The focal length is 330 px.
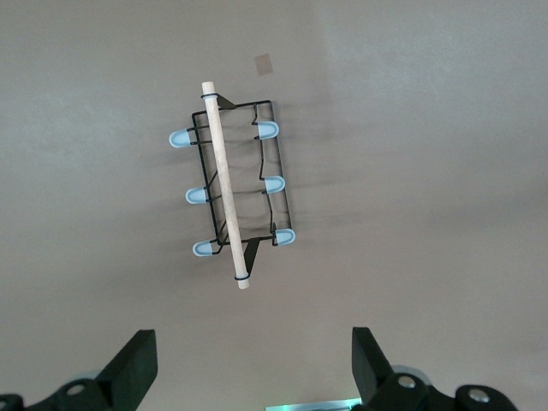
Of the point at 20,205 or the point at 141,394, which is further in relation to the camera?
the point at 20,205

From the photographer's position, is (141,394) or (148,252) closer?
(141,394)

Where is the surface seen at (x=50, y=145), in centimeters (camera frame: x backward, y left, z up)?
(-55.9, 38.4, 10.8)

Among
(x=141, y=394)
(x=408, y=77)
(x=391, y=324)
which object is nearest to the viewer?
(x=141, y=394)

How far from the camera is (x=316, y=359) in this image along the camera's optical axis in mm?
639

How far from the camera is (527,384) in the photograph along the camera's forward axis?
2.091 feet

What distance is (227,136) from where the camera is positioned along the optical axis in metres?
0.549

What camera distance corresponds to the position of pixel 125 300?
62.1 centimetres

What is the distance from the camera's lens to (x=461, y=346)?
62.4 cm

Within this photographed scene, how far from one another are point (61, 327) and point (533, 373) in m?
0.913

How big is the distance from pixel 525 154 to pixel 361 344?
574 mm

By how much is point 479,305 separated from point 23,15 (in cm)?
90.9

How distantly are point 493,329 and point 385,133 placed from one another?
422mm

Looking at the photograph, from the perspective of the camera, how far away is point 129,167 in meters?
0.565

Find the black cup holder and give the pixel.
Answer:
(251, 256)

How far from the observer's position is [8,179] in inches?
22.60

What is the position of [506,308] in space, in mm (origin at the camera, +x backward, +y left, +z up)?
(-604, -422, -183)

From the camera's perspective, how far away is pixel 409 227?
1.889ft
